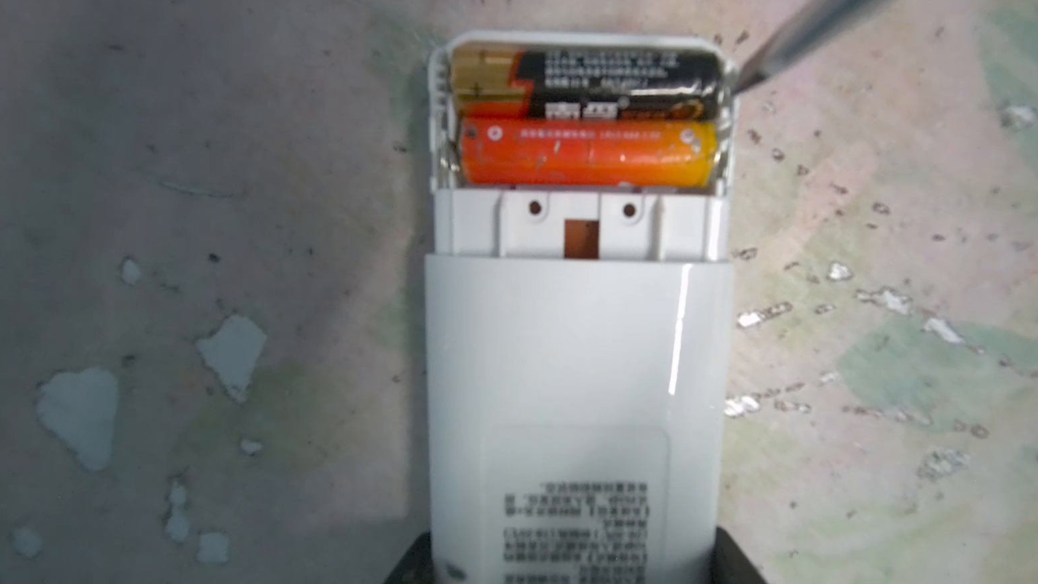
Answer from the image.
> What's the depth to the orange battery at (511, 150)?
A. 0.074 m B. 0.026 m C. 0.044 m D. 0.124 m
A
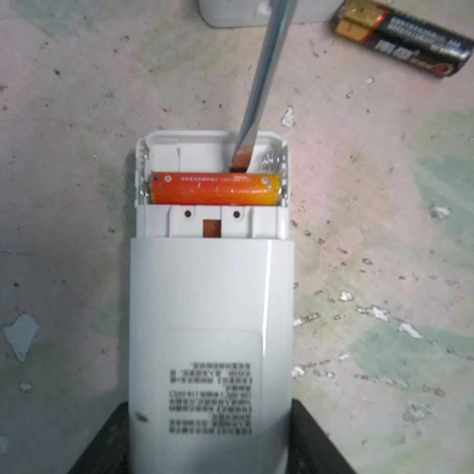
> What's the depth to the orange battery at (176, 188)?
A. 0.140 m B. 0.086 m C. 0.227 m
B
